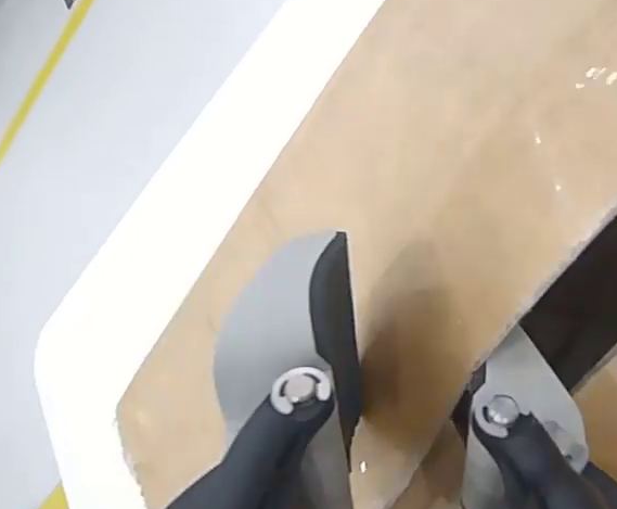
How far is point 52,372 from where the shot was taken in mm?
619

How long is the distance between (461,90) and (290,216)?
0.068m

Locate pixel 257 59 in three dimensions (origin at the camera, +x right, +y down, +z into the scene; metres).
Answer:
(-0.042, -0.164, 0.459)

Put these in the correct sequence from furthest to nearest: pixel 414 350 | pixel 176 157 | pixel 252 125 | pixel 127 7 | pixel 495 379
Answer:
pixel 127 7, pixel 176 157, pixel 252 125, pixel 414 350, pixel 495 379

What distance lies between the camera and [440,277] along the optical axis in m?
0.125

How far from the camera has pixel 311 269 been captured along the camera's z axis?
0.112 m

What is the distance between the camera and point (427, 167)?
13.7 cm

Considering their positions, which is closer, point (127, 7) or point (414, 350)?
point (414, 350)

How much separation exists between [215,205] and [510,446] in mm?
417

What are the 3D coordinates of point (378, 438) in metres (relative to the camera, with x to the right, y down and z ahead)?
(0.018, 0.047, 0.130)

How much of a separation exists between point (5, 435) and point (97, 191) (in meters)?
0.993

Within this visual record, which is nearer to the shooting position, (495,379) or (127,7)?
(495,379)

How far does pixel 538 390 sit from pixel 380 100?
0.099 metres

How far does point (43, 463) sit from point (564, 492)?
212.4 centimetres

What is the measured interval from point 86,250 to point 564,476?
6.379 feet

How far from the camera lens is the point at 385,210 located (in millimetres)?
144

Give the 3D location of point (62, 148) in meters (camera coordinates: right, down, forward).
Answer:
(-0.881, -0.381, 2.064)

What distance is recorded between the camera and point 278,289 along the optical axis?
0.110m

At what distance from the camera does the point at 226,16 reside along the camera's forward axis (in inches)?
61.02

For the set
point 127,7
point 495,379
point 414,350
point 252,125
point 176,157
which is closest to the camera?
point 495,379

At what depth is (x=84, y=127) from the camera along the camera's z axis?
1.978 metres

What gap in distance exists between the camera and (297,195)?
6.85 inches
